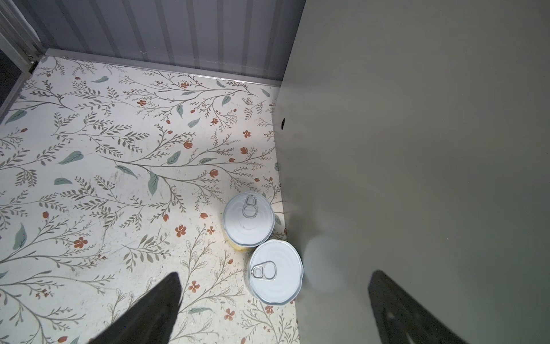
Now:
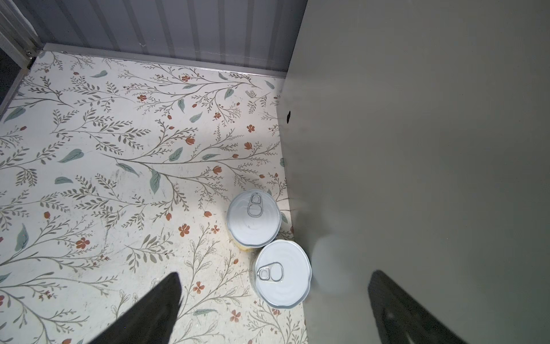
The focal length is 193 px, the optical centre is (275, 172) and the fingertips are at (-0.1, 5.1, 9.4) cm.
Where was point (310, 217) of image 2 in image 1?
[303, 219]
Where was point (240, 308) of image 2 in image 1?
[234, 307]
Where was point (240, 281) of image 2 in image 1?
[234, 280]
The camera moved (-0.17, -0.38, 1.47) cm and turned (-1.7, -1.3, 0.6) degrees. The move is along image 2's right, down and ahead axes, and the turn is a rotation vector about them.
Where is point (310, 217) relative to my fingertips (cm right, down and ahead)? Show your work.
Match in image 1: (303, 219)
Lens distortion: small
Corrected for the turn = (303, 219) rotated by (1.7, 1.3, -0.6) degrees = (308, 213)
Shift in y = 213 − 217 = -4 px, too small to triangulate
Depth ≈ 26.1 cm
Right of the camera ≈ 4.7 cm
Down from the camera ≈ 5.7 cm
Offset = (right, down, depth) − fingertips = (4.7, 5.7, 26.1) − (-0.1, 5.1, 9.4) = (4.8, 0.6, 16.7) cm
Between the fingers? no
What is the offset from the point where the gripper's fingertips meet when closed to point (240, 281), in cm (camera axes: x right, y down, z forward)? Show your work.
Match in image 1: (234, 280)
Lens distortion: small
Corrected for the turn = (234, 280) rotated by (1.7, 1.3, -0.6) degrees = (240, 273)
Shift in y = 273 − 281 = -8 px, too small to triangulate
Depth ≈ 28.4 cm
Right of the camera ≈ -5.2 cm
Down from the camera ≈ 15.0 cm
Offset = (right, down, depth) − fingertips = (-5.2, 15.0, 28.4) − (-0.1, 5.1, 9.4) = (-5.1, 9.9, 19.0) cm
Between the fingers? no
